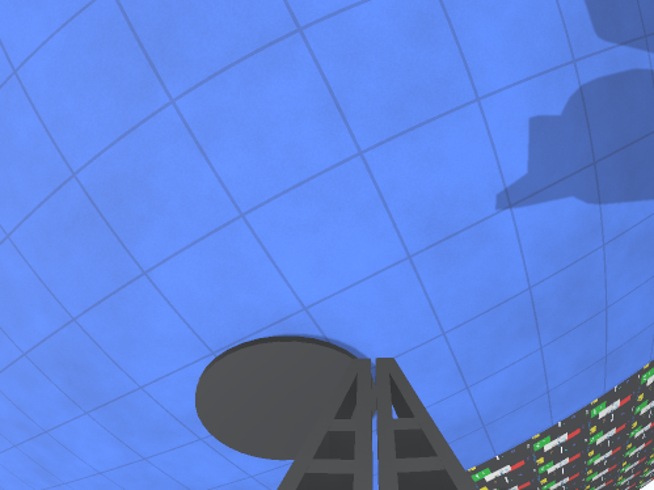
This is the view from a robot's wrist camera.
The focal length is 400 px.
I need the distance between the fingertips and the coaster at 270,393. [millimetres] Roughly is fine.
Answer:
108 millimetres
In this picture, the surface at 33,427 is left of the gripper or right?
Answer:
left
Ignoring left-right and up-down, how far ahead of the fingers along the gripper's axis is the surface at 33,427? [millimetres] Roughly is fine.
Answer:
40 millimetres
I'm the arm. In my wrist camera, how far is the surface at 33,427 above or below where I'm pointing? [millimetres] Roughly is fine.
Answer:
105 millimetres down
